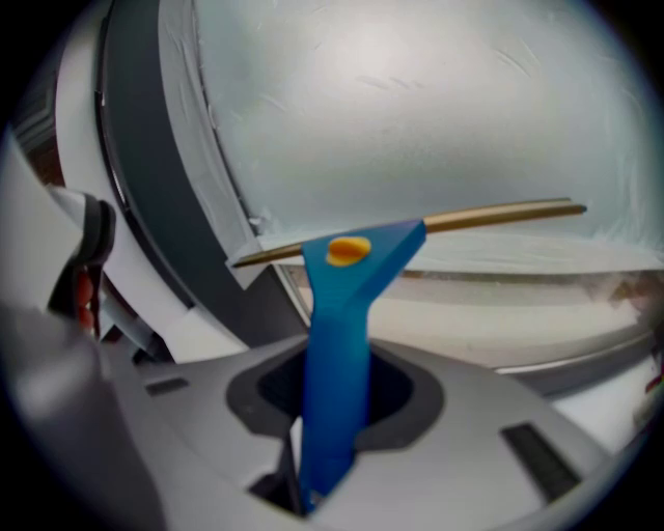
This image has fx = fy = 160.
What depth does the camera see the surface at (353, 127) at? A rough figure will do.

It's 10 cm away.

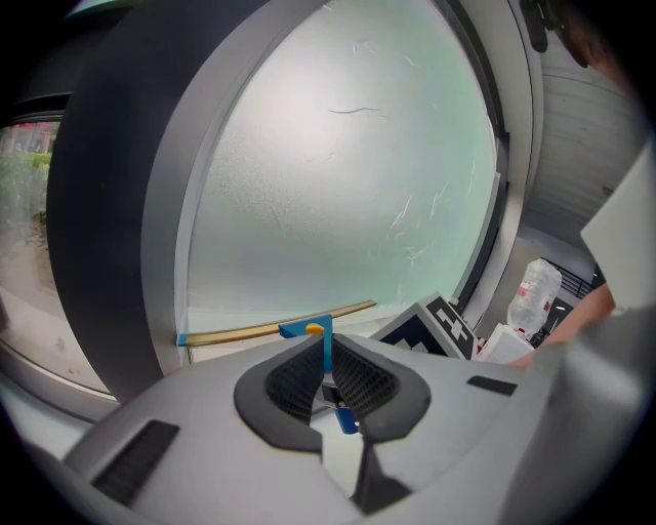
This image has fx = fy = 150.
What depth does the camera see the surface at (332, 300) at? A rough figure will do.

It's 31 cm away.

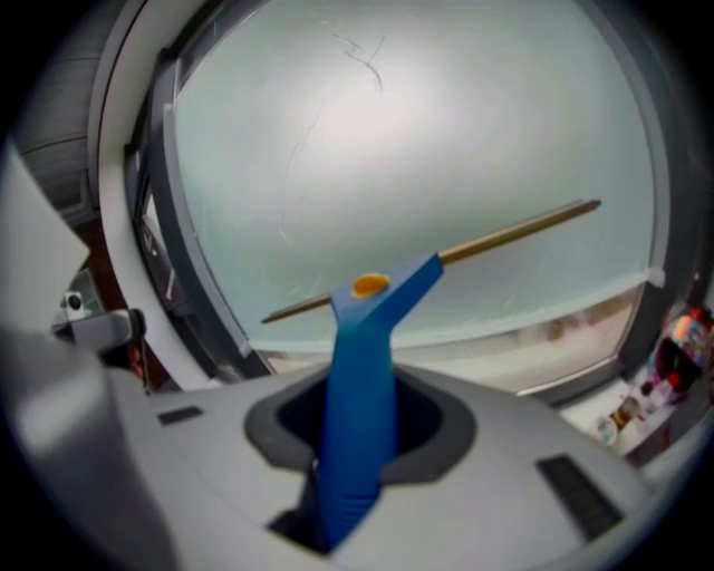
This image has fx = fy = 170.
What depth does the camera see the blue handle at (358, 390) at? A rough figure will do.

It's 7 cm away.

